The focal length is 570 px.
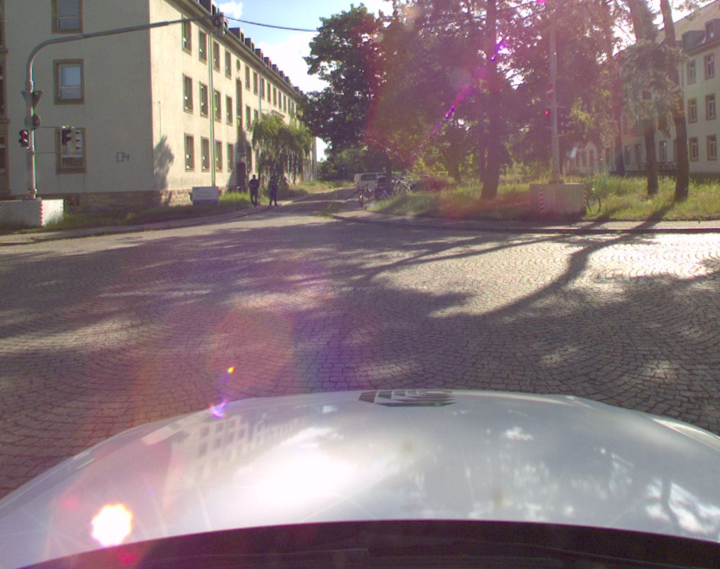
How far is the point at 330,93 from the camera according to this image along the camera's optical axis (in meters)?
37.3

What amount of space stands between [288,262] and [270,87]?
166 ft

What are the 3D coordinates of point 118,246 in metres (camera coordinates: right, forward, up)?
(-5.89, 14.60, 1.00)

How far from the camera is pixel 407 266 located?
9475 millimetres

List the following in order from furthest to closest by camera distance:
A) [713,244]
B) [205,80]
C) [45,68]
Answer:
[205,80]
[45,68]
[713,244]

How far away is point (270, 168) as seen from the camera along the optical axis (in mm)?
49337

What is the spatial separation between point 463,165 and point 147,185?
35.2 meters

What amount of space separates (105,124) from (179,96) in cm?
495

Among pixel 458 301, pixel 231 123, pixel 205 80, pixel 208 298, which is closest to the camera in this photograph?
pixel 458 301

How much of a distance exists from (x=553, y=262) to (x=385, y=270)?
8.99 ft

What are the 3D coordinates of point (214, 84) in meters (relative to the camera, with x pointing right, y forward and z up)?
(-9.98, 38.24, 13.47)

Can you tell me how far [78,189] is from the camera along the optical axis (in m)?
29.4

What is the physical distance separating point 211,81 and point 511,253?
3247 centimetres

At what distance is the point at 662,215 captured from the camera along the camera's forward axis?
1562 cm

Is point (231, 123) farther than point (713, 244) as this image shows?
Yes

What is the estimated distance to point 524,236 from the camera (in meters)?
13.4

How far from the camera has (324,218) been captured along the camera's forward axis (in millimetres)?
21829

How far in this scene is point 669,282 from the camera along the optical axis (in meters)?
7.46

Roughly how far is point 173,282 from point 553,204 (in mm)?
12031

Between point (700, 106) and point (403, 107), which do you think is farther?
point (700, 106)

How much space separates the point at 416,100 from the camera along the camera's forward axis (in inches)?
800

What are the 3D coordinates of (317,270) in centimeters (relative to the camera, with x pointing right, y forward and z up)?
(-66, 941, 24)

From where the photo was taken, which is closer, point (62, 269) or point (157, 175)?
point (62, 269)
